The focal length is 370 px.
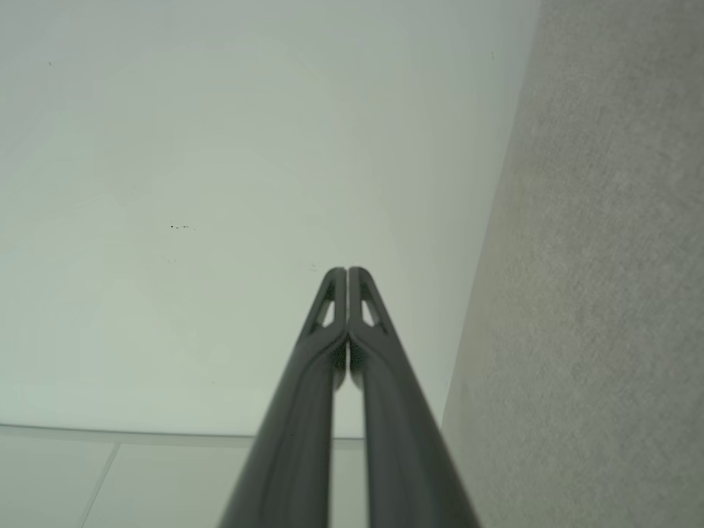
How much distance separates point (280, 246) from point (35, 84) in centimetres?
35.9

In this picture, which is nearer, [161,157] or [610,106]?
[610,106]

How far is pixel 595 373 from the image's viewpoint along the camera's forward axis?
0.198 metres

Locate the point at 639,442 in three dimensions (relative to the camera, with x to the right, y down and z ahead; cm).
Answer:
(13.4, 8.3, 16.9)

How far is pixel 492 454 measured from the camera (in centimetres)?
33.0

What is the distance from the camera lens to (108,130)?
1.470 feet

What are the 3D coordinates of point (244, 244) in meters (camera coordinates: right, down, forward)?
(-0.154, -0.029, 0.526)

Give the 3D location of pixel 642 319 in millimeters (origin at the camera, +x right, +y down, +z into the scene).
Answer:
(133, 25, 167)

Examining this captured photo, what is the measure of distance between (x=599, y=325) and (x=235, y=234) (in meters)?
0.443

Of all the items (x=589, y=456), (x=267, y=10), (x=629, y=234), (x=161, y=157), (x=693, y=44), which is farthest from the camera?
(x=161, y=157)

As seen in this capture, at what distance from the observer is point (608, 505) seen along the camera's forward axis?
18.9 cm

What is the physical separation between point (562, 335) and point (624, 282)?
59mm

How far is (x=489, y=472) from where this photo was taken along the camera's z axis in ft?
1.096

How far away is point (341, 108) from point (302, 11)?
0.353ft

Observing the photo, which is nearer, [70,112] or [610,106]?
[610,106]

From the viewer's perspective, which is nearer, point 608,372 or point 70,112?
point 608,372

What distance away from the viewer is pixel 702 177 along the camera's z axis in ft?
0.452

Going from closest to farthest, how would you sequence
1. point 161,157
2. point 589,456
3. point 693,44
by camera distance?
1. point 693,44
2. point 589,456
3. point 161,157

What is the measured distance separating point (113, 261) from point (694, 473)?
0.643 meters

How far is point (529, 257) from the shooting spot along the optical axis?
0.864 feet

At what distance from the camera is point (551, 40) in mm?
238

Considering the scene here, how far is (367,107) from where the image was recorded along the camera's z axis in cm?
43.1

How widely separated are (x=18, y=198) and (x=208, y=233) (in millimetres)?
269
